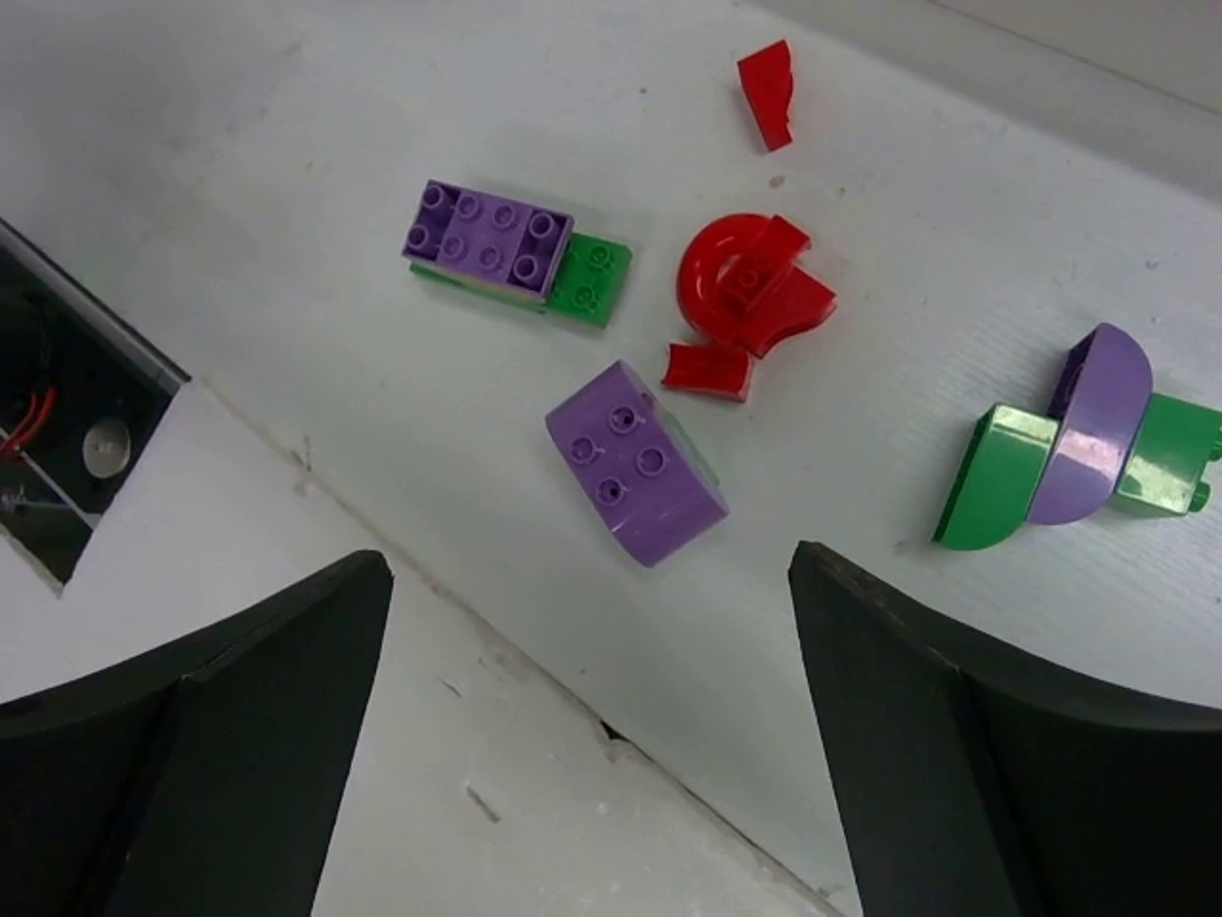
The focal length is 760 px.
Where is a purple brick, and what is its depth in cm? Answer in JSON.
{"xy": [634, 463], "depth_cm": 22.9}
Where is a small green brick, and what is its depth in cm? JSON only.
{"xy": [592, 272], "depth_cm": 28.4}
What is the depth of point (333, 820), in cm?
11.7
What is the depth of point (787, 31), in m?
0.291
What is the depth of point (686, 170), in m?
0.297
